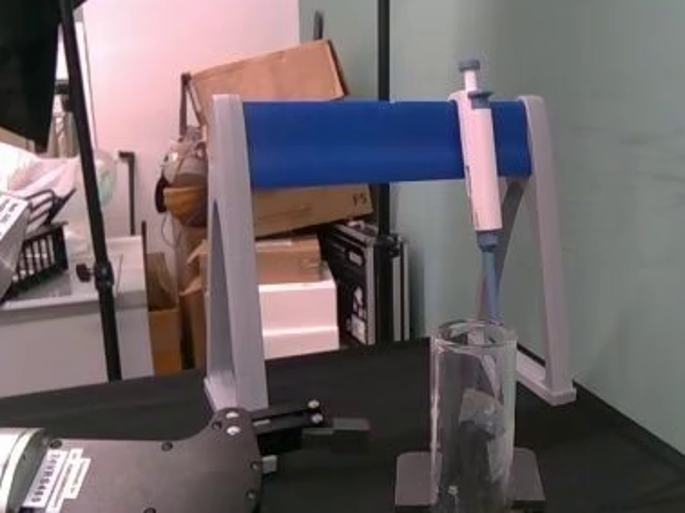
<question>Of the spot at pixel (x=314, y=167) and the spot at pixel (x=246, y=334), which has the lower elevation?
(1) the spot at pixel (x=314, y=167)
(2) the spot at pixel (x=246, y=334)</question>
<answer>2</answer>
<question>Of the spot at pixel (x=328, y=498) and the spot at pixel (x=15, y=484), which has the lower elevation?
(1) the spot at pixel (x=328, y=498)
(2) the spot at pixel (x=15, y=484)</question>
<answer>1</answer>
